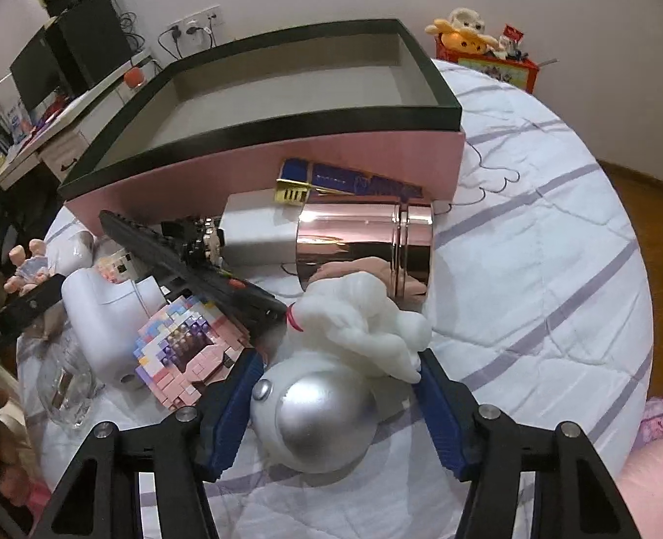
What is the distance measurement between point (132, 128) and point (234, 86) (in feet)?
0.428

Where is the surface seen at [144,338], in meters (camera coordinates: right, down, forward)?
(-0.083, 0.030, 0.112)

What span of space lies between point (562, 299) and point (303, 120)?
0.509 ft

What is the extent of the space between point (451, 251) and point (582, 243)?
9.0 centimetres

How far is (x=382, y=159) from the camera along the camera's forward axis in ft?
0.476

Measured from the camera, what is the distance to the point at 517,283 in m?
0.129

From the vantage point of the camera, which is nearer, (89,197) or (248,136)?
(248,136)

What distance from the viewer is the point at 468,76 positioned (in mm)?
250

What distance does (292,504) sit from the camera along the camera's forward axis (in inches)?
3.64

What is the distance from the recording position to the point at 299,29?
0.256m

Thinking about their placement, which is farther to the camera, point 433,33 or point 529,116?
point 433,33

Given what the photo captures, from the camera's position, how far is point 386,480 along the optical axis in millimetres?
94

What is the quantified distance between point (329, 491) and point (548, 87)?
1477 millimetres

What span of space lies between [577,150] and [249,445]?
1.007ft

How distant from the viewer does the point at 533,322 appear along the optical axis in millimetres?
117

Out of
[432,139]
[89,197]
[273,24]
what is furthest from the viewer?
[273,24]

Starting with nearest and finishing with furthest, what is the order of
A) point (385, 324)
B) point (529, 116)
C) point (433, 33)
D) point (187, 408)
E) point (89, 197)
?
point (187, 408) < point (385, 324) < point (89, 197) < point (529, 116) < point (433, 33)

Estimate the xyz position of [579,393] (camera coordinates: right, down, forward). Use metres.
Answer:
(0.114, 0.056, 0.094)

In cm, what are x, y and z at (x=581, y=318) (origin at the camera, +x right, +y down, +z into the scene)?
(12.6, 2.3, 11.2)

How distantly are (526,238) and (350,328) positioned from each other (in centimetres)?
11.9

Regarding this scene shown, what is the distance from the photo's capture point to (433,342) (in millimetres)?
122

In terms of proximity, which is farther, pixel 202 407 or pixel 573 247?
pixel 573 247

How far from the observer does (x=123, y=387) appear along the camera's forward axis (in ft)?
0.395
